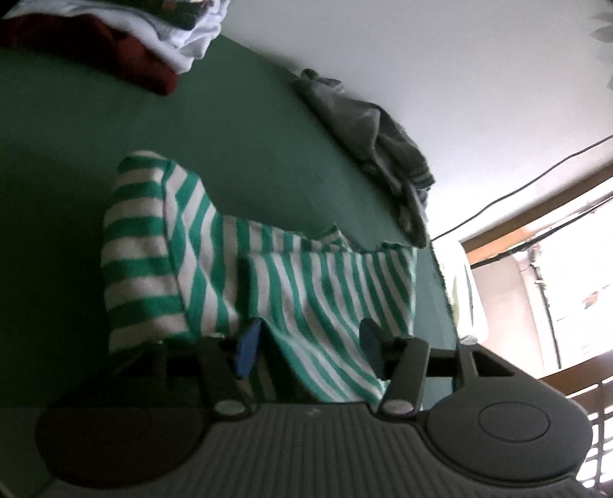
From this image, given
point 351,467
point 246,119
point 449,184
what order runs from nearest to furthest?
1. point 351,467
2. point 246,119
3. point 449,184

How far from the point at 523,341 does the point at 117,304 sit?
2854 mm

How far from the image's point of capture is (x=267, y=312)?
6.78 inches

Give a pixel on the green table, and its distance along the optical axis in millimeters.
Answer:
(230,126), 265 millimeters

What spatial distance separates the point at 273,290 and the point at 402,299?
13.6 centimetres

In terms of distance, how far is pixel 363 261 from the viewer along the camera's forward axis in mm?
267

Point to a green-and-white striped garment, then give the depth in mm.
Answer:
[268,268], 188 mm

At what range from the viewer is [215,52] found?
0.980 ft

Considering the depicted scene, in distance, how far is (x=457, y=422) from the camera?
0.055m

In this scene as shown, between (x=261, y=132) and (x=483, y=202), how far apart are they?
1.057m

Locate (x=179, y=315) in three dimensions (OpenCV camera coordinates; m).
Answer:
(-0.064, 0.028, 0.122)

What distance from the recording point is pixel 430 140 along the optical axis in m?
0.663

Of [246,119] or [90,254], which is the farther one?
[246,119]

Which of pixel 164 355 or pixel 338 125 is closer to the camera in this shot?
pixel 164 355

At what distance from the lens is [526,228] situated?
4.024 feet

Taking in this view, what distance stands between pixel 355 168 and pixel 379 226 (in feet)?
0.340

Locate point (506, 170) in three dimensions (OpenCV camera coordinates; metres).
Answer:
(0.678, -0.308, 0.827)

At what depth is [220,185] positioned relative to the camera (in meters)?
0.227

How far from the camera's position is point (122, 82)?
0.591 feet

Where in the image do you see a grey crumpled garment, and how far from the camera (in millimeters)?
(379, 153), 443 millimeters
